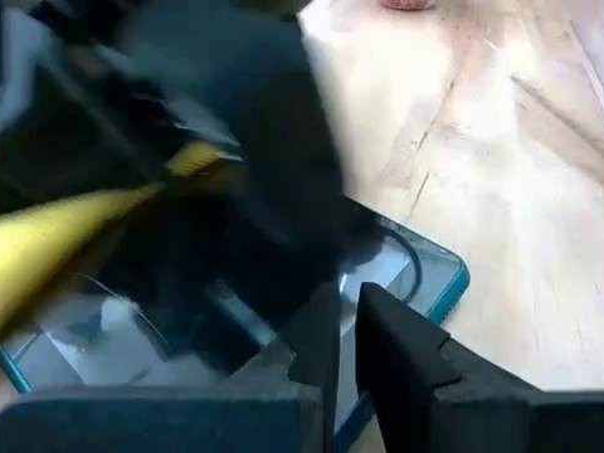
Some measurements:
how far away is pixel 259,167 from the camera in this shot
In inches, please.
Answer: 3.6 inches.
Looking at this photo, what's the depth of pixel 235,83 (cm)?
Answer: 8.3 centimetres.
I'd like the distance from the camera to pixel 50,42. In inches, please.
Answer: 4.6 inches.
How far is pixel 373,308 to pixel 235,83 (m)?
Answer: 0.055 metres.
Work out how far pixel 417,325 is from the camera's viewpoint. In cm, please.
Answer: 7.8 centimetres.
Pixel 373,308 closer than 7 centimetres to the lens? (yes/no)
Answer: No.
